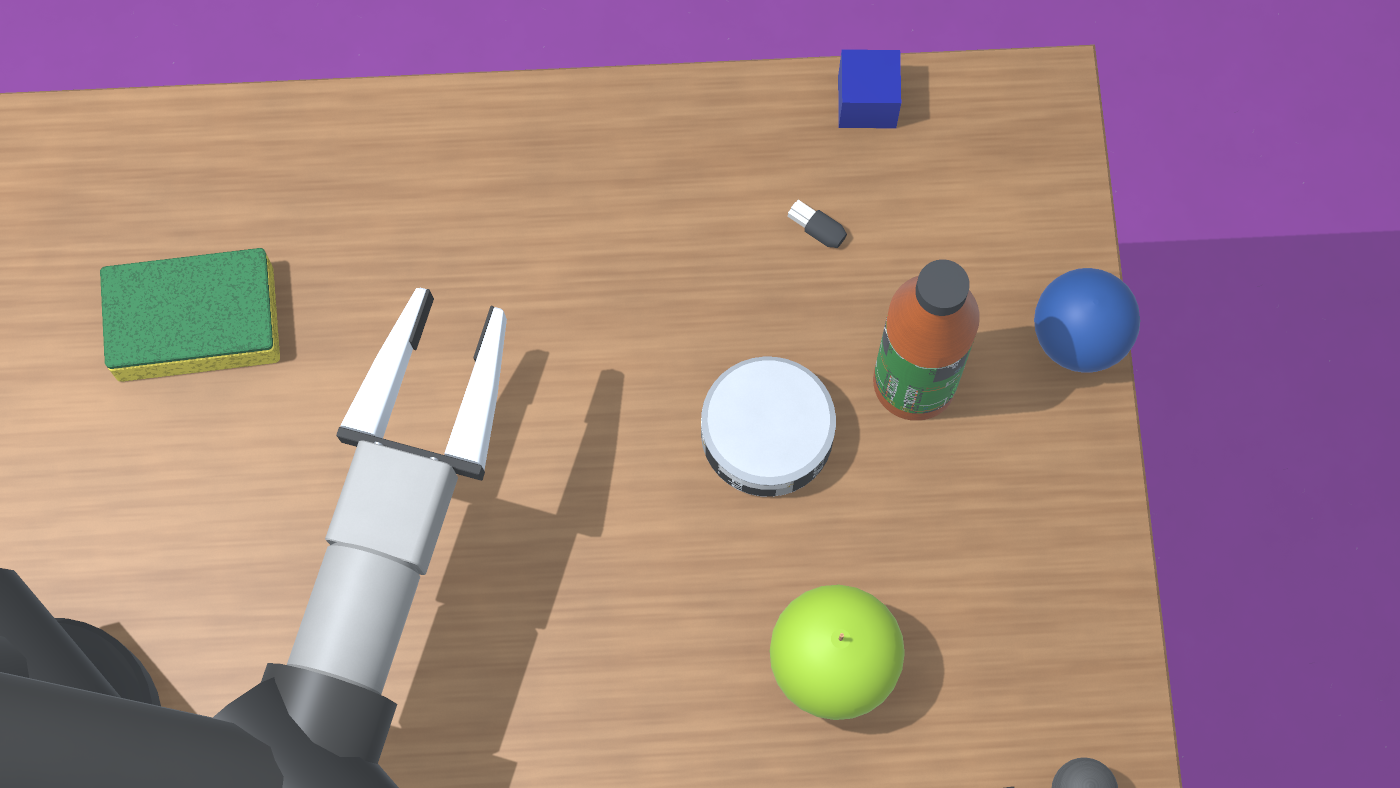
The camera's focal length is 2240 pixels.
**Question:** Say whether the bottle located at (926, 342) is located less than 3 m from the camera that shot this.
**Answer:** Yes

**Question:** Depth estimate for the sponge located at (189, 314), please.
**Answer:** 1.43 m

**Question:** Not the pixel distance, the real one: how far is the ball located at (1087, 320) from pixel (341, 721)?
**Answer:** 0.52 m

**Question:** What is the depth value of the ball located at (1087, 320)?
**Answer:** 1.40 m

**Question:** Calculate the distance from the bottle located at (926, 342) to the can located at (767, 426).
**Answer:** 0.14 m

